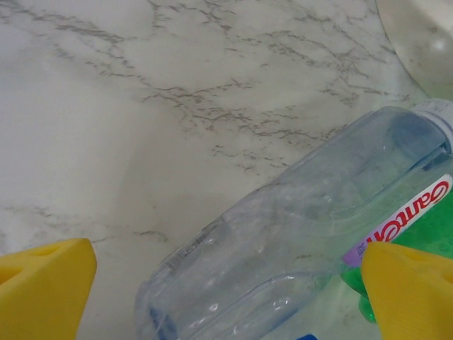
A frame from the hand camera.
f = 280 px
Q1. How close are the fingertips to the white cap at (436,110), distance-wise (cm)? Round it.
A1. 13 cm.

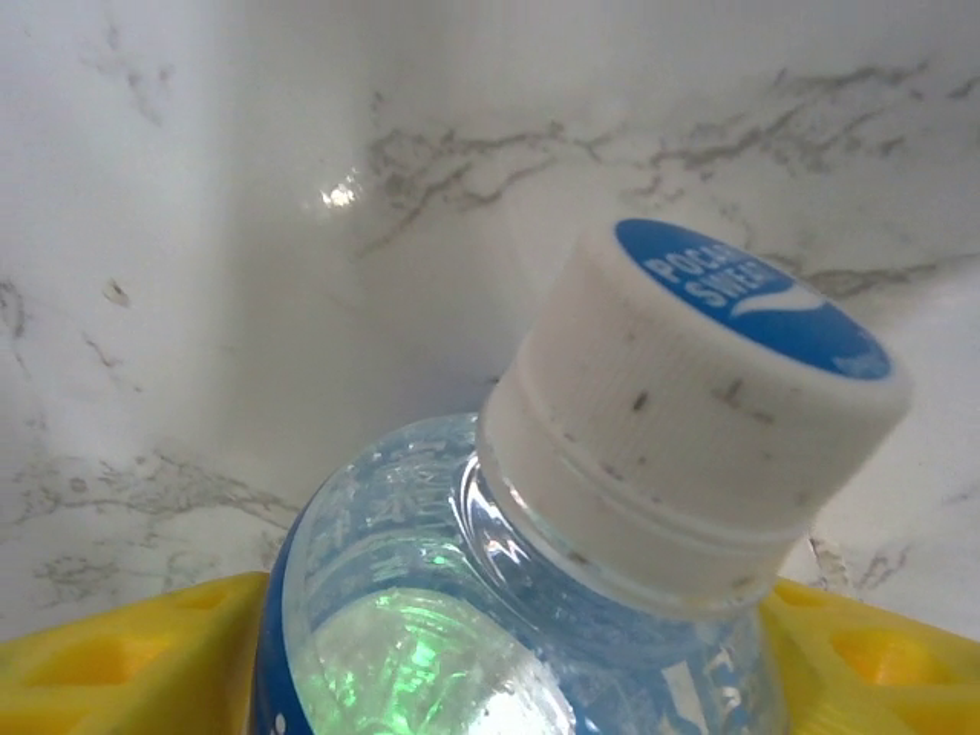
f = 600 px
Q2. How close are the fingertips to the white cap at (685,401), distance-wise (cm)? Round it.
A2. 5 cm.

